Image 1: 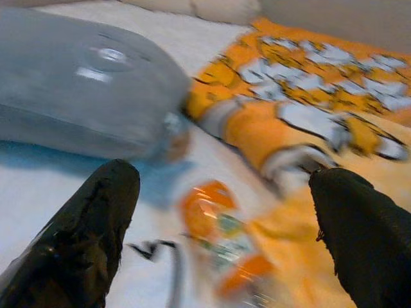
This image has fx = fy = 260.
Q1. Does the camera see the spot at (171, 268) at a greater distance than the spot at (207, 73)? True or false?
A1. False

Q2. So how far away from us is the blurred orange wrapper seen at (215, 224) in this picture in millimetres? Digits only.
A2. 224

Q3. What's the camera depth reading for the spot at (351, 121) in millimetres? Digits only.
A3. 340

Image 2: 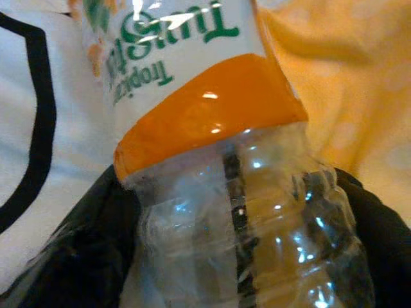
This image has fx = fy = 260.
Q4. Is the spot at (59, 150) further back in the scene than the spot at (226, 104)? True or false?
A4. True

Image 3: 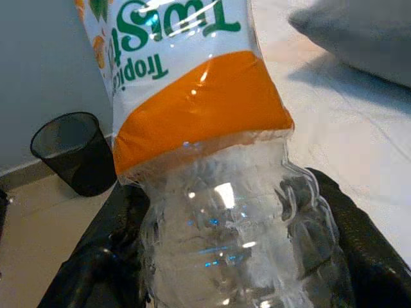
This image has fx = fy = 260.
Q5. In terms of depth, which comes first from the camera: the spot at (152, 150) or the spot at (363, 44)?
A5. spot at (152, 150)

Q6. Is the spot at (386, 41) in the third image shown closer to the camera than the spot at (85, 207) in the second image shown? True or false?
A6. False

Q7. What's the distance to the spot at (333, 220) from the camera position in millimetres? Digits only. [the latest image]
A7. 67

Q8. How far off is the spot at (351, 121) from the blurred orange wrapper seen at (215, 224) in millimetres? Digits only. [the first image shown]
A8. 239

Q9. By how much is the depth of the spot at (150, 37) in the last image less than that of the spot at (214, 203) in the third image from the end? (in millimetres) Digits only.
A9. 173

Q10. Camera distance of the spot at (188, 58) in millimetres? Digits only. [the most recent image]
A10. 62

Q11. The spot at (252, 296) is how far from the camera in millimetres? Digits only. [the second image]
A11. 63

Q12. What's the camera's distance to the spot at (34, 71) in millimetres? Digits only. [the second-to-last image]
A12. 110

